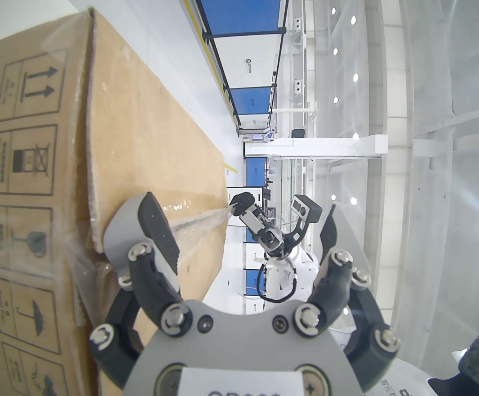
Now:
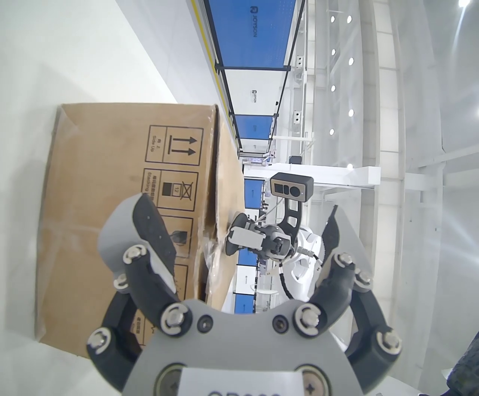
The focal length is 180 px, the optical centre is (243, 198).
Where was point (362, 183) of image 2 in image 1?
[368, 153]
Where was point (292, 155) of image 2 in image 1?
[295, 128]
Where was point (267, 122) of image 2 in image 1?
[265, 94]
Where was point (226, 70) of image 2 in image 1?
[215, 39]
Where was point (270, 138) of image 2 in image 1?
[270, 111]
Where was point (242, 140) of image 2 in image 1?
[241, 116]
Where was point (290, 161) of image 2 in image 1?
[293, 135]
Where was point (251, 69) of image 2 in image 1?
[243, 35]
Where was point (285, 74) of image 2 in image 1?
[281, 38]
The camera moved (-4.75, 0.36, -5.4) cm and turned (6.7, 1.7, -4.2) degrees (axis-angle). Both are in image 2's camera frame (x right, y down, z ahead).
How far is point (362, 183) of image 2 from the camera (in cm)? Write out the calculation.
In image 1: (368, 153)
Lens distortion: small
Corrected for the turn = (368, 153) rotated by (-6.7, -1.7, 4.2) degrees = (360, 184)
Shift in x = 360 - 362 = -2 px, too small to triangulate
Depth ≈ 616.2 cm
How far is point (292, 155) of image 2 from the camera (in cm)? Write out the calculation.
In image 1: (295, 128)
Lens distortion: small
Corrected for the turn = (295, 128) rotated by (-6.7, -1.7, 4.2) degrees = (292, 155)
Shift in x = 292 - 292 = 0 px, too small to triangulate
Depth ≈ 757.9 cm
